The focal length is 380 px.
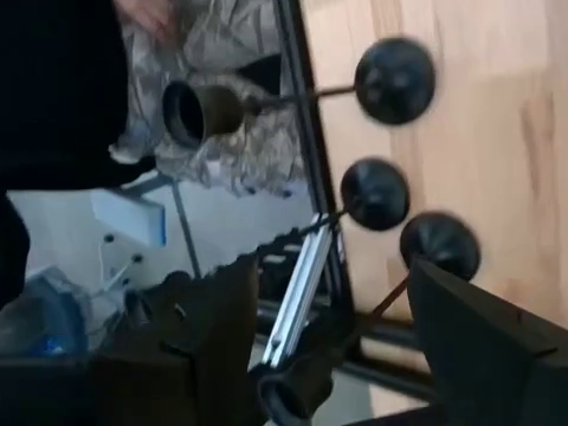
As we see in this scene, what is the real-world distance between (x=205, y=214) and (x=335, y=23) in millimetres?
1691

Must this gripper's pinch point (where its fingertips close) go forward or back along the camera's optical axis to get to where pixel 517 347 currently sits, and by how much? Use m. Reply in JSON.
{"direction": "back", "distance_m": 0.048}

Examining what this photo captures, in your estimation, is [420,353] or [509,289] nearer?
[509,289]

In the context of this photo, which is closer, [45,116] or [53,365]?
[53,365]

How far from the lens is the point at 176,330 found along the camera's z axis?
0.216 ft

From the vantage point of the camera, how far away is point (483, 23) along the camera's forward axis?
25.1 cm

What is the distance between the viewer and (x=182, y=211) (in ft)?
6.82

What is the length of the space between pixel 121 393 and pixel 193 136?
0.15 metres

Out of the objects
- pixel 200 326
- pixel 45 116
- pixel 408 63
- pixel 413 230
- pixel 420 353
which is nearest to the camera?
pixel 200 326

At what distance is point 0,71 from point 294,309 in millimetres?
450

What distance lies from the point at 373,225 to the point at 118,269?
105.34 inches

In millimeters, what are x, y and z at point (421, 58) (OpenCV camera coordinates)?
(103, -116, 281)

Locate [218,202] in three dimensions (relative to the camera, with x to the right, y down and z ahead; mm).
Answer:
(-309, -48, 1842)

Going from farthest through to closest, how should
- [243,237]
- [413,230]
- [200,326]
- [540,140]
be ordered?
1. [243,237]
2. [413,230]
3. [540,140]
4. [200,326]

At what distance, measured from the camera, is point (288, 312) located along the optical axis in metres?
0.37

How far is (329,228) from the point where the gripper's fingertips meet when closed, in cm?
29.2

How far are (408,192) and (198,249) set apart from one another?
1.87m

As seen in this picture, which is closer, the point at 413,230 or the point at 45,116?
the point at 413,230

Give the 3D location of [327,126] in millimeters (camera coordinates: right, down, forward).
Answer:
(42, -83, 365)

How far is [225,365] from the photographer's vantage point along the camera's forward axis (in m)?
0.08

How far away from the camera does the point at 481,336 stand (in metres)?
0.07

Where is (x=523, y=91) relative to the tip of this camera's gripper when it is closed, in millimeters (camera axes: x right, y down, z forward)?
(145, -99, 139)

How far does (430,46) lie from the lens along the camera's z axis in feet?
0.92

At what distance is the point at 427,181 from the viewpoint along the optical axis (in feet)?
1.02

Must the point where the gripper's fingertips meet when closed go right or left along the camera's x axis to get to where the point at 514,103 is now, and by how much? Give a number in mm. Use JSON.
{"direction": "right", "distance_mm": 142}

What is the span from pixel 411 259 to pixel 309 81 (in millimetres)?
190

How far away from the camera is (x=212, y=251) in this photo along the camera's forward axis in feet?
6.57
